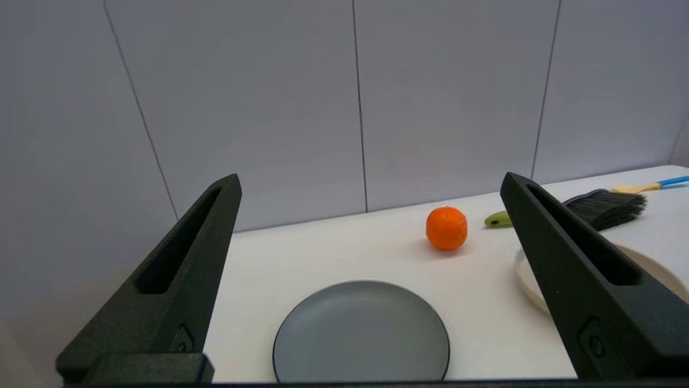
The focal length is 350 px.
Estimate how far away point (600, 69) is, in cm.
72.7
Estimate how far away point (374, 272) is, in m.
0.596
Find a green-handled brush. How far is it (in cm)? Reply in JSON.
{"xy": [606, 208], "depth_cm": 64.9}
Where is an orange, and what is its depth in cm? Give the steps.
Location: (445, 221)
Opposite edges: (446, 206), (446, 250)
Span in the image = 250 - 206 = 44 px
Actual span ≈ 7.7 cm
Distance = focal length * actual span / span in the image = 350 * 7.7 / 44 = 61.2 cm
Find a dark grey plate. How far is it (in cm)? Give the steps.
Location: (362, 333)
Opposite edges: (278, 332), (445, 330)
Span in the image = sqrt((445 - 278)^2 + (332 - 330)^2) = 167 px
Actual span ≈ 22.1 cm
Distance = focal length * actual span / span in the image = 350 * 22.1 / 167 = 46.3 cm
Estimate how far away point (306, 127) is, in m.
0.679
